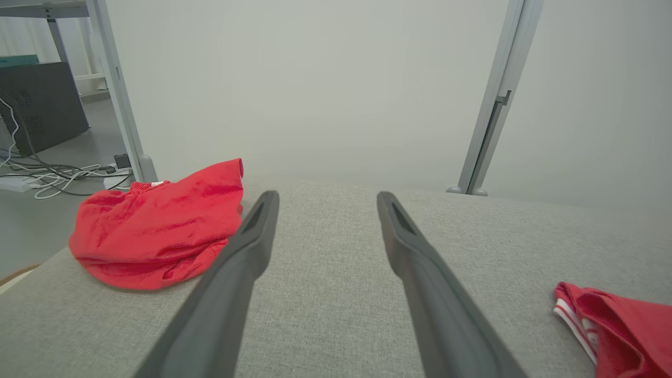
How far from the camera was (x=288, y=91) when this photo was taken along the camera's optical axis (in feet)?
2.166

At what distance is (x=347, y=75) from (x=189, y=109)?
465 millimetres

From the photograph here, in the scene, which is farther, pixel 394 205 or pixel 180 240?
pixel 180 240

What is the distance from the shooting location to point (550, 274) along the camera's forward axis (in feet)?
0.837

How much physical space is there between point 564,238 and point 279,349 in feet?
1.169

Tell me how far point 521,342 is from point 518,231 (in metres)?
0.172

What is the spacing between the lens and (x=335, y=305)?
0.220m

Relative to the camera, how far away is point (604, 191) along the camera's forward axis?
2.137ft

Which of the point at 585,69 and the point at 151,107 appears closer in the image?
the point at 585,69

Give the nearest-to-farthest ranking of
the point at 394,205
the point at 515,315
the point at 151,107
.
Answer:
the point at 394,205 < the point at 515,315 < the point at 151,107

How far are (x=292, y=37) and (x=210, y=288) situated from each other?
2.169ft

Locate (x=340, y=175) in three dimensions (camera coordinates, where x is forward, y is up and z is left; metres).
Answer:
(0.744, 0.022, -0.014)

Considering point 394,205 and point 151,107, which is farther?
point 151,107

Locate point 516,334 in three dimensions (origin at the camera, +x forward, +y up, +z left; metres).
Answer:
(0.198, -0.121, -0.144)

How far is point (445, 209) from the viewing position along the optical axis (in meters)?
0.372

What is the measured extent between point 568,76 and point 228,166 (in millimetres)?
734

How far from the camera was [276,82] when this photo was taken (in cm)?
65.5

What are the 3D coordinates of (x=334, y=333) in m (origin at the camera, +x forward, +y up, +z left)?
(0.198, -0.118, 0.001)

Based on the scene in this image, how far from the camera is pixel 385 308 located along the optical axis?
21.8 centimetres

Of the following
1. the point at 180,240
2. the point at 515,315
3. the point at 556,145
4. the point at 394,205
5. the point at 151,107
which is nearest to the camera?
the point at 394,205

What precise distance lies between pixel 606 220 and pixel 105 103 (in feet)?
11.328

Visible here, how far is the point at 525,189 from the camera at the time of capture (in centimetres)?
68.7

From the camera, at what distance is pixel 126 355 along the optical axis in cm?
17.9
